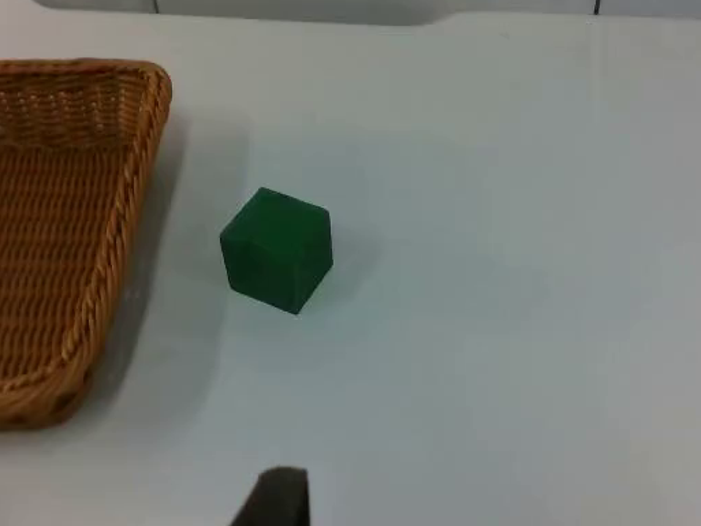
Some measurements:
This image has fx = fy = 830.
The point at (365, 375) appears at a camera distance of 47.7 centimetres.
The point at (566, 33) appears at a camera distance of 71.3 centimetres.
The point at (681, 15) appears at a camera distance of 72.3 centimetres.
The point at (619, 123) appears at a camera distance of 62.6 centimetres.
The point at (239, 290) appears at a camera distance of 52.4 centimetres.
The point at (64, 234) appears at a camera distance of 55.4 centimetres.
